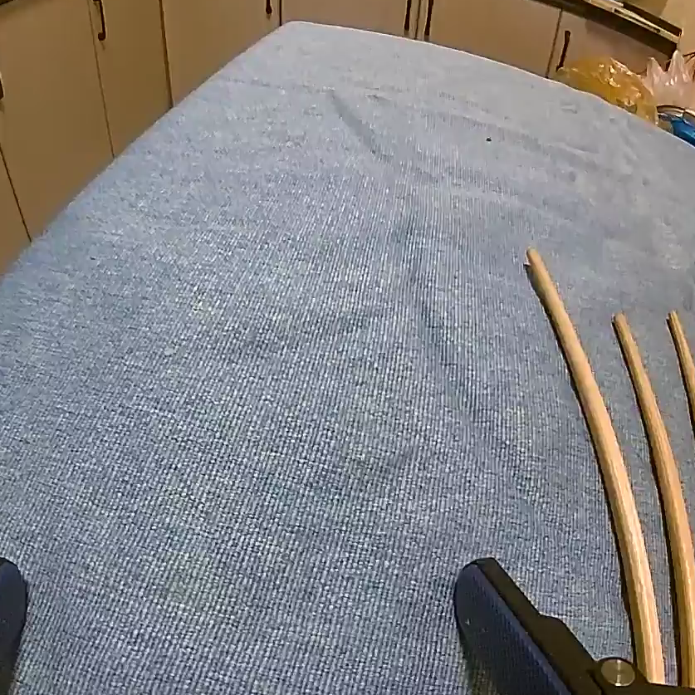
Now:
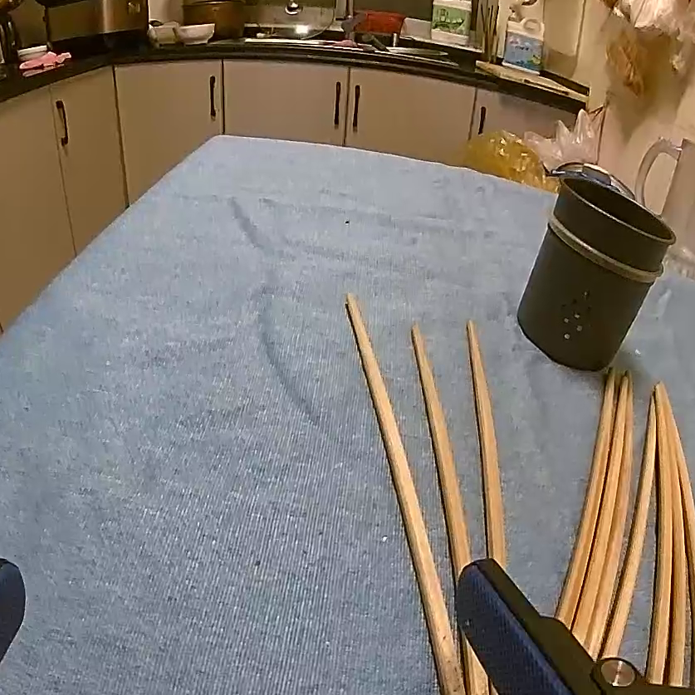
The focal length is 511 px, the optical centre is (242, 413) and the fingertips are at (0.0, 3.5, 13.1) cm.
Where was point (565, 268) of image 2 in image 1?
out of view
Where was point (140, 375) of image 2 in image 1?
[229, 378]
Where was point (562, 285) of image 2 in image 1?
out of view
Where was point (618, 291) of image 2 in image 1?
out of view
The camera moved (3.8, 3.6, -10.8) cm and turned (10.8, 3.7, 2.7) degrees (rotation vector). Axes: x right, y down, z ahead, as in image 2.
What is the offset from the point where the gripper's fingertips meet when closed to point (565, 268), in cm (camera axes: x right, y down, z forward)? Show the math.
Match in image 1: out of view, so can't triangulate
Depth by eye ≈ 24.3 cm
Right of the camera ≈ 18.6 cm
Down from the camera ≈ -8.4 cm
From the fingertips = (right, down, depth) − fingertips = (18.6, -8.4, 24.3) − (0.0, 3.5, 13.1) = (18.6, -11.9, 11.2) cm
If I closed now, would that point be between the fingertips? no
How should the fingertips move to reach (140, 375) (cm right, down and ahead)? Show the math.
Match in image 1: (229, 378)
Lens distortion: small
With the camera's turn undone = (229, 378) rotated by (-10.8, -3.7, -2.7) degrees = (196, 476)
Parallax in y = 476 − 375 = 101 px
Pixels from centre = 476 − 413 = 63 px
Depth = (focal length × move down − pixels from centre × move ahead) / parallax = (511 × 3.6 − 63 × (-10.8)) / 101 = (1839.6 − (-680.4)) / 101 = 2520 / 101 = 25.0 cm
Right of the camera = (x − centre x) × depth / focal length = (140 − 242) × 25.0 / 511 = -5.0 cm
Down from the camera = (y − centre y) × depth / focal length = (375 − 413) × 25.0 / 511 = -1.9 cm
From the fingertips = (right, down, depth) − fingertips = (-5.0, -1.9, 25.0) − (0.0, 3.5, 13.1) = (-5.0, -5.4, 11.9) cm
If I closed now, would that point be between the fingertips? no
